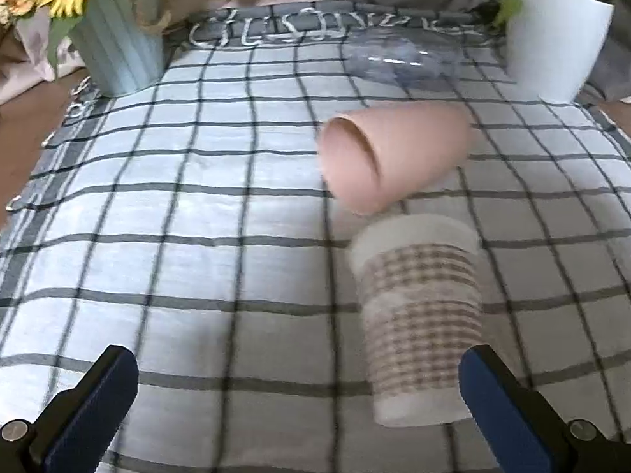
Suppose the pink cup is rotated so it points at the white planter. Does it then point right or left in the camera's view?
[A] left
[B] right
[B]
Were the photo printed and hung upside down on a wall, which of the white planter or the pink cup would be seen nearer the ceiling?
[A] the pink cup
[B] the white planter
[A]
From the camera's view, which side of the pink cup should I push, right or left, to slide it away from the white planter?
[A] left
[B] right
[B]
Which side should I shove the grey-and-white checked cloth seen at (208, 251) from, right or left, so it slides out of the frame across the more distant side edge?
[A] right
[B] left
[B]
